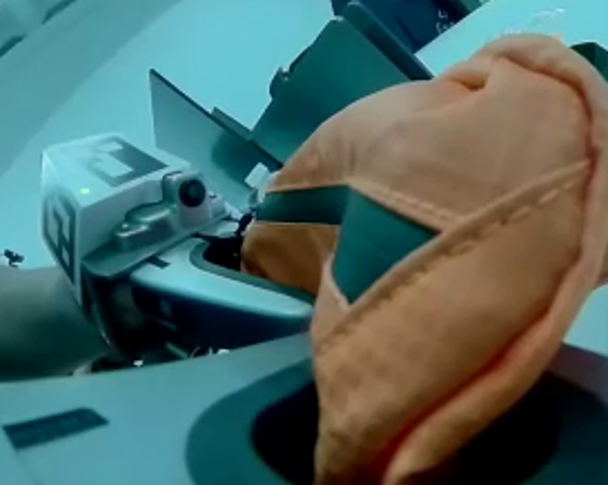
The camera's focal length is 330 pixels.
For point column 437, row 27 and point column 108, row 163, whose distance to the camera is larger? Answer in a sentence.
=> I think point column 437, row 27.
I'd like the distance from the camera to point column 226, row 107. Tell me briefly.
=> Depth: 112.6 in.
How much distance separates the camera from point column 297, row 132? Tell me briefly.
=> Roughly 29.1 in.
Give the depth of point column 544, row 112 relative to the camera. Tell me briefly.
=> 2.2 in or so.
